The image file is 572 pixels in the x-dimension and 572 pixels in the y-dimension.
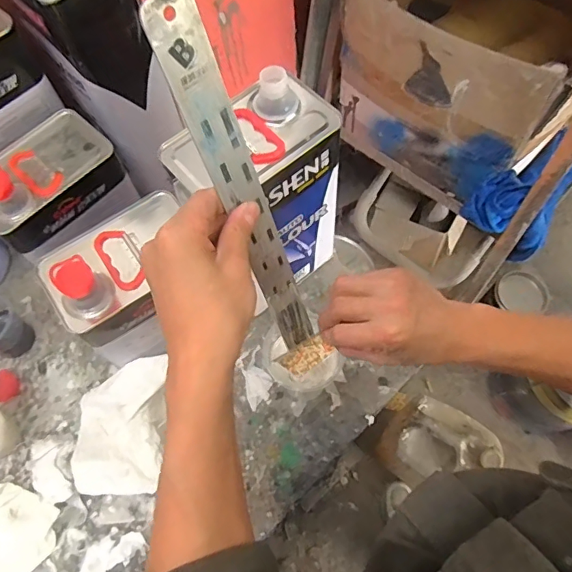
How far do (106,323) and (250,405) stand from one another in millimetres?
219

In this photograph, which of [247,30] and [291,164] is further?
[247,30]

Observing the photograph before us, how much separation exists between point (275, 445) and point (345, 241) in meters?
0.71

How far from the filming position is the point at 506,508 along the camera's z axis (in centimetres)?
40.2

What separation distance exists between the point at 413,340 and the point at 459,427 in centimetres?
83.7

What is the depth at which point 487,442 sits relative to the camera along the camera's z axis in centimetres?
108.8

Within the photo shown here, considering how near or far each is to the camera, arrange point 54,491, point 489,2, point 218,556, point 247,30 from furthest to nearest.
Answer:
point 489,2, point 247,30, point 54,491, point 218,556

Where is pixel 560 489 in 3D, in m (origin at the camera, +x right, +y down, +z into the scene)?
(0.184, 0.136, 0.311)

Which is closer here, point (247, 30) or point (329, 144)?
point (329, 144)

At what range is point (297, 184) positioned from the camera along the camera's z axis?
49.0 centimetres

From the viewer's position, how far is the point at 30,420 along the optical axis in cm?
62.9

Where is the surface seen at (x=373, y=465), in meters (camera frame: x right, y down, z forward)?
(0.253, 0.524, 1.357)

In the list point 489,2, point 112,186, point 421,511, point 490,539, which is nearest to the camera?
point 490,539

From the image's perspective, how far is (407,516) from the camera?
42.7 centimetres

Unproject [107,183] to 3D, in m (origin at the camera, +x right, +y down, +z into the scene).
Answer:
(-0.224, -0.128, 0.595)

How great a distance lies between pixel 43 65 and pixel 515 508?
0.71 meters

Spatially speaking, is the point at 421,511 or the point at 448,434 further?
the point at 448,434

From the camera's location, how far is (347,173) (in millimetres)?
1341

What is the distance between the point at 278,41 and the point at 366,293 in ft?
2.01

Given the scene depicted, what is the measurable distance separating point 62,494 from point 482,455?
2.781 feet

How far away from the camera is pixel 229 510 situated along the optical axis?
0.879 ft

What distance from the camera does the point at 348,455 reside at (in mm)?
1361

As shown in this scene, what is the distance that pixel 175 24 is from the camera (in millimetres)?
256
